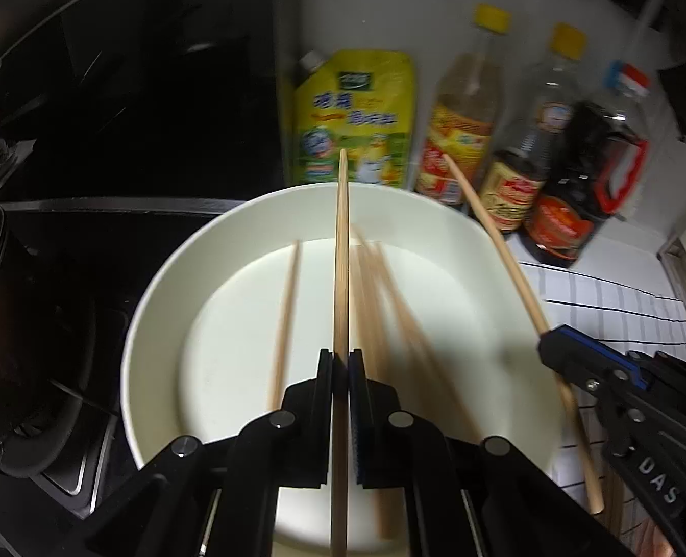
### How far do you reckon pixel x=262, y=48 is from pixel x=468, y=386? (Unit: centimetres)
About 31.4 centimetres apart.

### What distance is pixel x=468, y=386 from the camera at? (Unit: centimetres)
I'd say 21.5 centimetres.

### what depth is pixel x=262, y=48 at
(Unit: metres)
I'd estimate 0.197 metres.

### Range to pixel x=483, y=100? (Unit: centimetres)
Somewhere near 22.5 centimetres.

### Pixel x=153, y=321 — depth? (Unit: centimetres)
It's 18.5 centimetres away.

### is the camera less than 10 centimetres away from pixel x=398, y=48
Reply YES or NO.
NO

